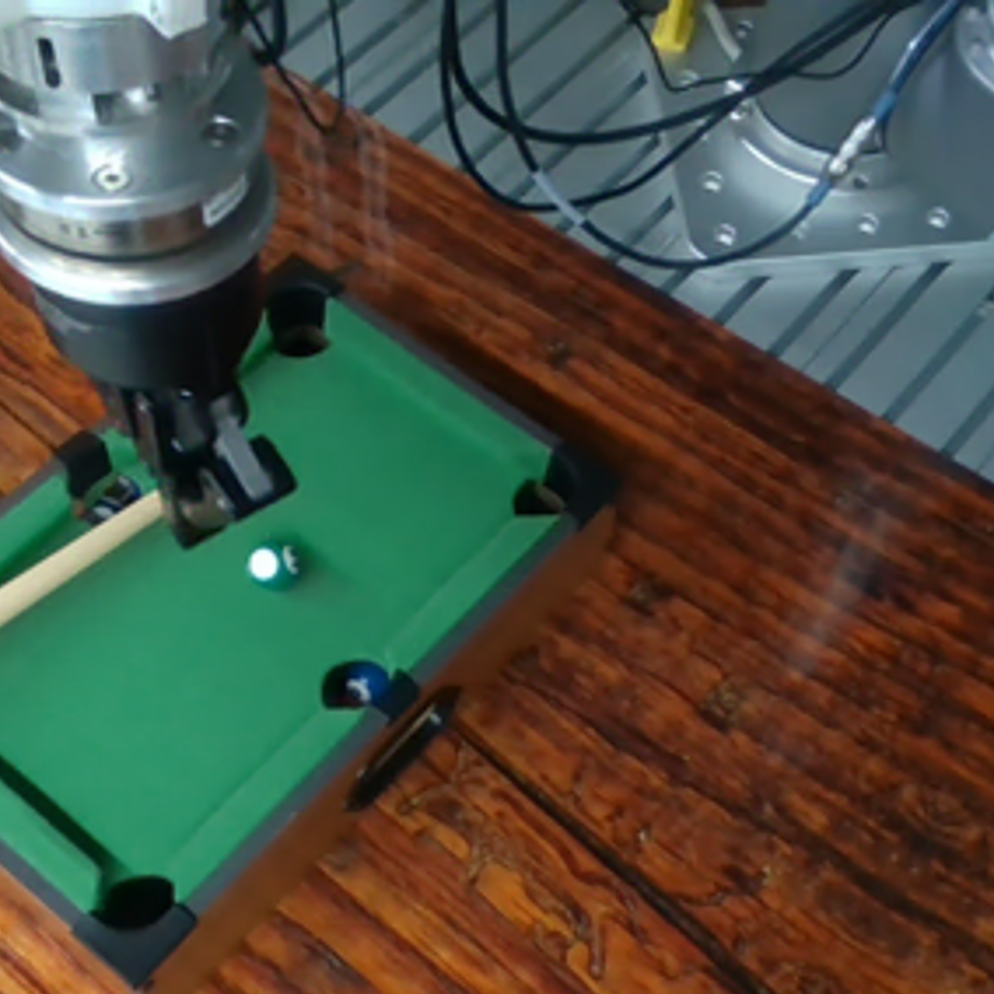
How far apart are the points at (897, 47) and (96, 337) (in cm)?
57.0
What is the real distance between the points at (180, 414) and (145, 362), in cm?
3.4
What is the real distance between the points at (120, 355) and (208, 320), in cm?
3.0
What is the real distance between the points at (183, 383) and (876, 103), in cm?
54.8
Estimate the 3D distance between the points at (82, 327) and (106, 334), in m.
0.008
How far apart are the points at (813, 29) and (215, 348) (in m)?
0.546
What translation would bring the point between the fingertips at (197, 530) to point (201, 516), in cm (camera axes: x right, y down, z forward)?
1.4, -0.1, -6.5
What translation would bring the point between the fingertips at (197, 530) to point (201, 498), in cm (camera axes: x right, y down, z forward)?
1.6, -0.6, -7.8
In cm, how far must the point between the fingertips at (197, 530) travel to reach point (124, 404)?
8.4
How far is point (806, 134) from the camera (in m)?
0.988
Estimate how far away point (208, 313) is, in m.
0.514
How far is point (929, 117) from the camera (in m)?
0.899
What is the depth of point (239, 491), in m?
0.553
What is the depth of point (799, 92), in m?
0.968
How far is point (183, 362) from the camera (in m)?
0.524
